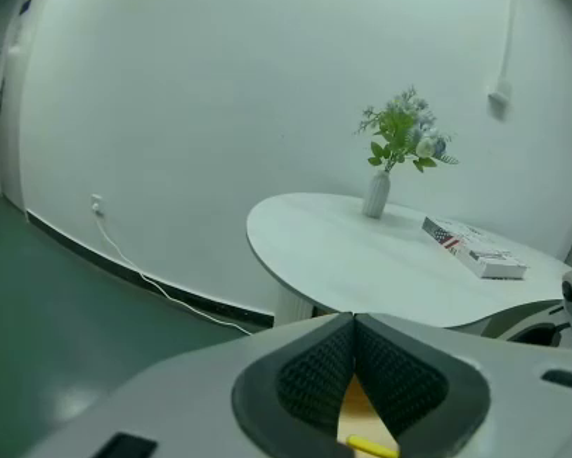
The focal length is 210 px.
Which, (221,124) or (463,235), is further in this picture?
(221,124)

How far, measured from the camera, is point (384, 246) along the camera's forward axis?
1.214 feet

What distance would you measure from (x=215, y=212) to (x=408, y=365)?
0.890 m

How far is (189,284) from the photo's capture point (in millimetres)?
1061

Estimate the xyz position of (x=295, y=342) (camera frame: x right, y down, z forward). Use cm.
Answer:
(0.2, 4.5, 8.1)

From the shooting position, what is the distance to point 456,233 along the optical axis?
0.396 meters

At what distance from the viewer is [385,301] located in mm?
230

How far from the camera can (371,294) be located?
0.240 meters

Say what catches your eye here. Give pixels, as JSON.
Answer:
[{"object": "yellow handle", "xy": [373, 450]}]

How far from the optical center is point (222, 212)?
0.876 m

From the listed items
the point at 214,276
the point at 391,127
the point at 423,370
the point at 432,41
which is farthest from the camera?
the point at 214,276

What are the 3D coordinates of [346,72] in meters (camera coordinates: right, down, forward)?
(0.177, -0.538, 0.595)

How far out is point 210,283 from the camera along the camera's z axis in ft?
3.371

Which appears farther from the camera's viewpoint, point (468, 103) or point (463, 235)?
point (468, 103)

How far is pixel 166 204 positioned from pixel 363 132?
85.7 centimetres

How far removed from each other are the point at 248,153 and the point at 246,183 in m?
0.110

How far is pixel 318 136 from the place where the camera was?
0.695 metres

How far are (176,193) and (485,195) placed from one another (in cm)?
130.7
